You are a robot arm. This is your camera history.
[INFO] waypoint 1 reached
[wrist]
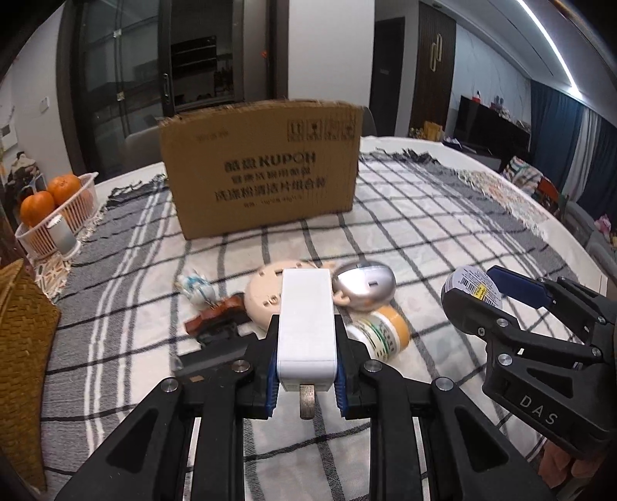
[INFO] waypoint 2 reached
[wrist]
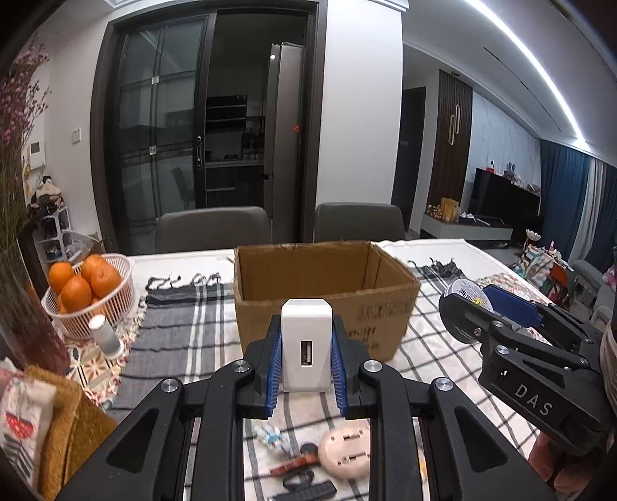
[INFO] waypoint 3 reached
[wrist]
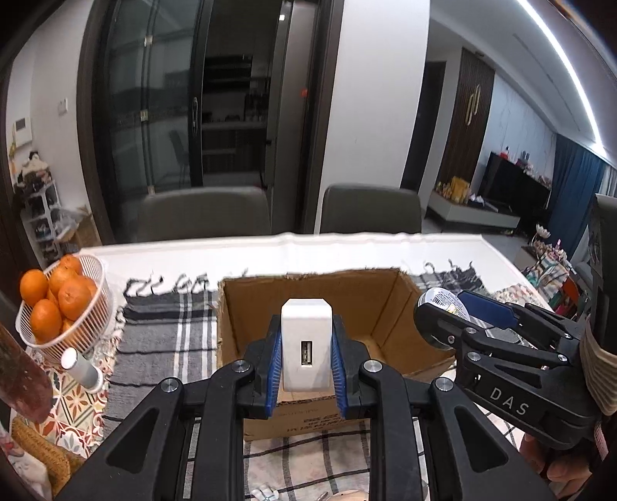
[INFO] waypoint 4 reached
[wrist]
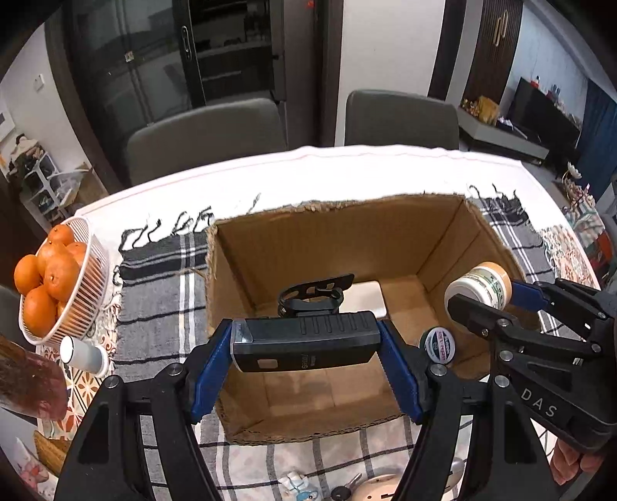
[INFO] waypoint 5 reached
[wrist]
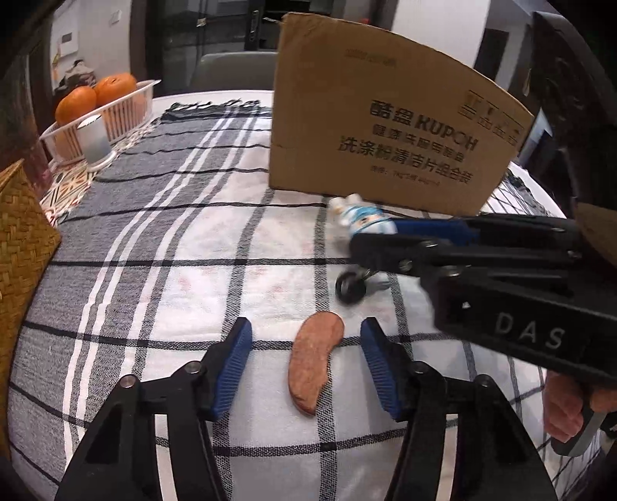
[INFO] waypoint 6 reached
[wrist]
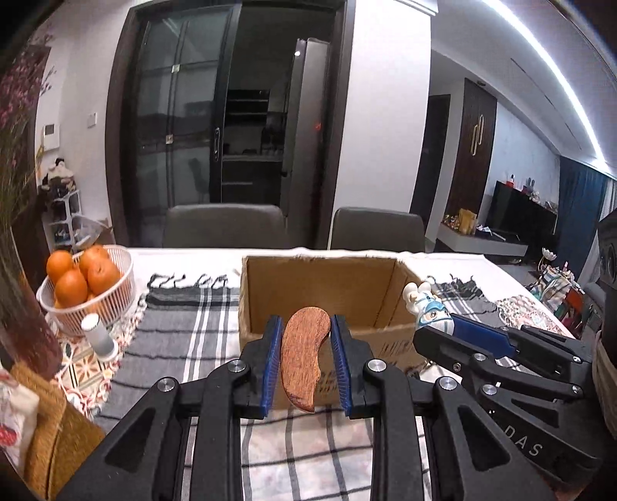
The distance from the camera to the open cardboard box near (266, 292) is 34 cm.
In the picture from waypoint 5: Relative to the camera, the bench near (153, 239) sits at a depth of 15 cm.
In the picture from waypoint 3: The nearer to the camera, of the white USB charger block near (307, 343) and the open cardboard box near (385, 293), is the white USB charger block.
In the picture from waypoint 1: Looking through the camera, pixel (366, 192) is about 39 cm away.
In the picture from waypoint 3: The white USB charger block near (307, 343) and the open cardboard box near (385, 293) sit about 25 cm from each other.
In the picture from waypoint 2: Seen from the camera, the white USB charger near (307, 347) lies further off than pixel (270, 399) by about 3 cm.
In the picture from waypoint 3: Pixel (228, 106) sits 272 cm from the camera.
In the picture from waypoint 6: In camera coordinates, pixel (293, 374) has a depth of 10 cm.
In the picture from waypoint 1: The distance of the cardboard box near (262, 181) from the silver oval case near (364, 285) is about 16 cm.
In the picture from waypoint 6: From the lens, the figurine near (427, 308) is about 14 cm away.
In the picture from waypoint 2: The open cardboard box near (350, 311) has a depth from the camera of 26 cm.
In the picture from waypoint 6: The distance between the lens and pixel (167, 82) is 99 cm.
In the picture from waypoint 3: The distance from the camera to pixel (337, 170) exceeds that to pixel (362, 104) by 24 cm.
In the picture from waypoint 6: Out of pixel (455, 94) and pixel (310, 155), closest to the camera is pixel (310, 155).
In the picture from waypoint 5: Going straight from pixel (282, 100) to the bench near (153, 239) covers 14 cm.
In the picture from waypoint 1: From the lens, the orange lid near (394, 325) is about 16 cm away.
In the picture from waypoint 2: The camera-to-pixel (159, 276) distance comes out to 53 cm.
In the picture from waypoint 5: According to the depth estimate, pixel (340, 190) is 20 cm from the camera.
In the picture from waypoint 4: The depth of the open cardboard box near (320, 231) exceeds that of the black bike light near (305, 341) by 9 cm.
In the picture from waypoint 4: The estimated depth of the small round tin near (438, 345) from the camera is 22 cm.
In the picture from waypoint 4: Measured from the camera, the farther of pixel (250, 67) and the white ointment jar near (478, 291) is pixel (250, 67).
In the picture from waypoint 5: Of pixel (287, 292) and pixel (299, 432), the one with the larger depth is pixel (287, 292).
